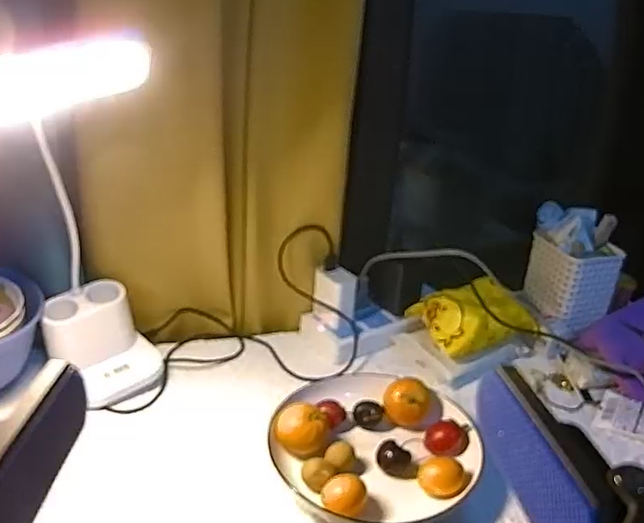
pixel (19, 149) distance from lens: 38.2 cm
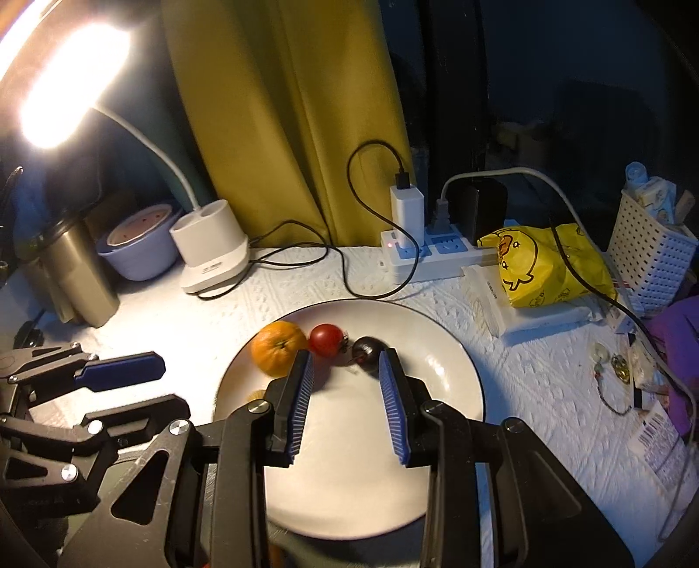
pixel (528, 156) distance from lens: 29.4 cm
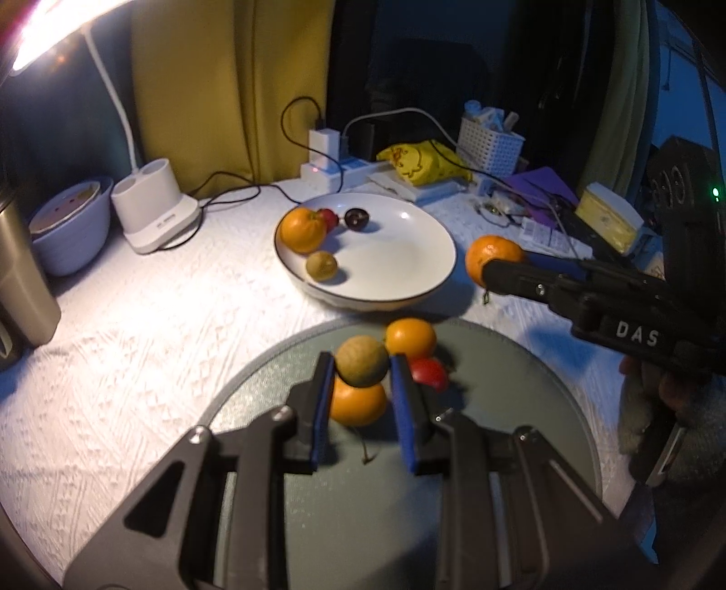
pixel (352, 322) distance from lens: 22.4 cm
